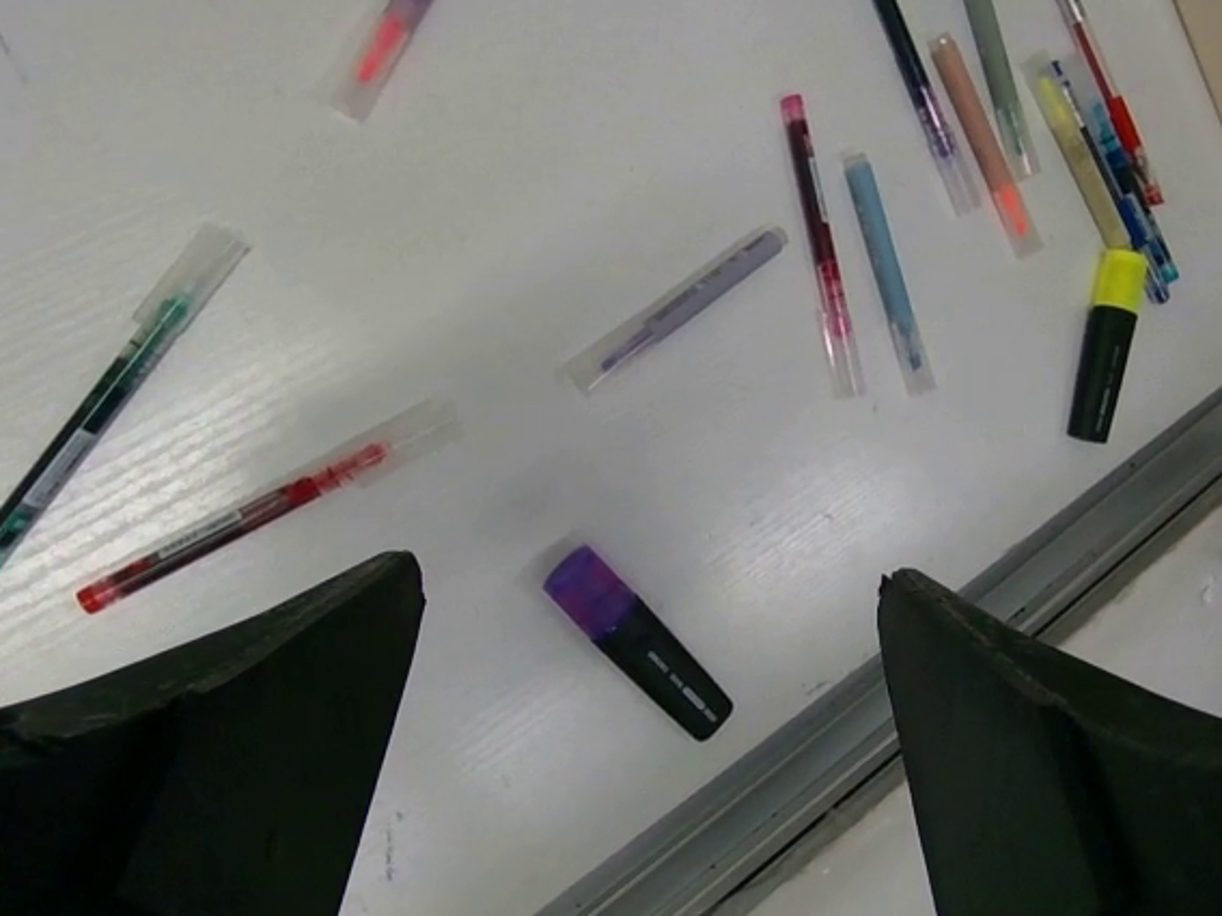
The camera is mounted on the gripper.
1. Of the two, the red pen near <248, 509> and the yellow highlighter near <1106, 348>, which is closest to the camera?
Pretty sure it's the red pen.
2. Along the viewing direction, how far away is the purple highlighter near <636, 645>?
36 cm.
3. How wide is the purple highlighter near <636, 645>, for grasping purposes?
Close to 3 cm.
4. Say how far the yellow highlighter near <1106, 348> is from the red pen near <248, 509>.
About 43 cm apart.
